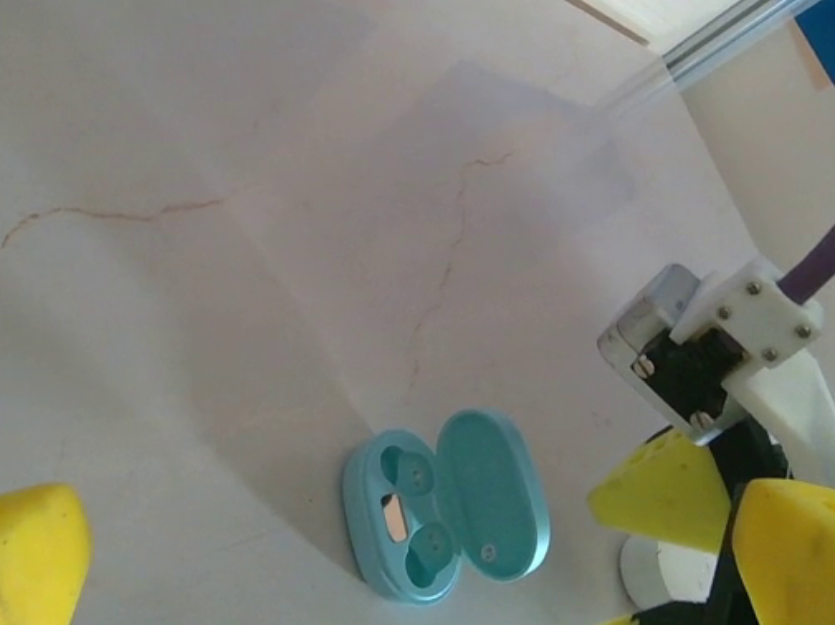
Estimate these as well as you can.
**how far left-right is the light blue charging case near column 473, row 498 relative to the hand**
In the left-right direction, the light blue charging case near column 473, row 498 is displaced from the claw by 1.0 inches to the right.

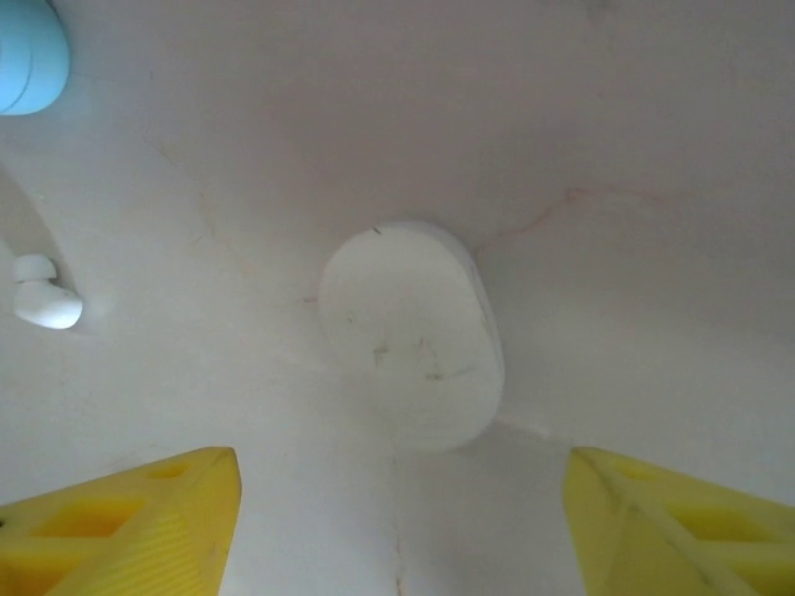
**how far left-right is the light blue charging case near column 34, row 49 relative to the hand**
In the left-right direction, the light blue charging case near column 34, row 49 is displaced from the claw by 4.0 inches to the left.

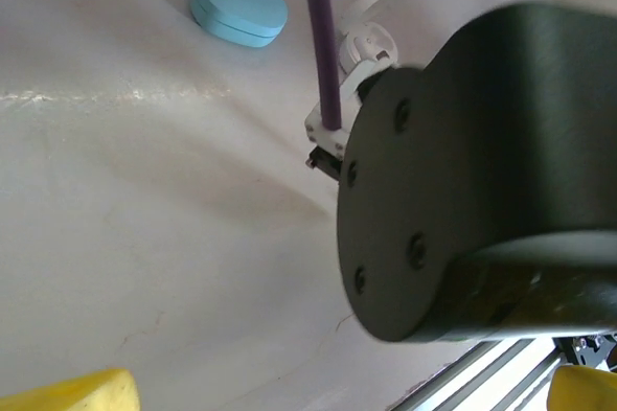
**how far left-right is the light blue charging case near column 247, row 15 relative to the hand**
In the left-right direction, the light blue charging case near column 247, row 15 is displaced from the claw by 2.2 inches to the left.

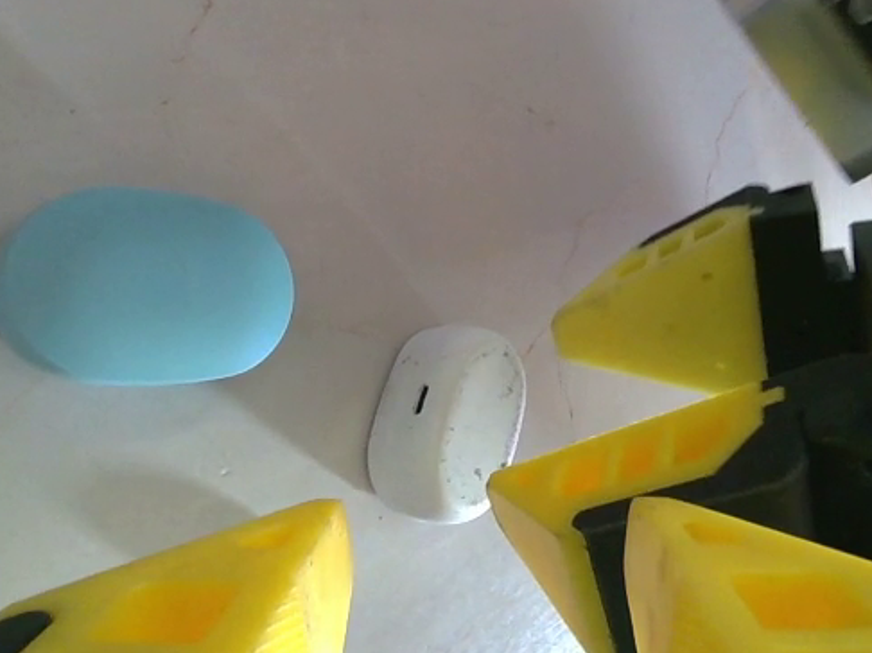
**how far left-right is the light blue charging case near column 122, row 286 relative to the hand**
In the left-right direction, the light blue charging case near column 122, row 286 is displaced from the claw by 2.8 inches to the left.

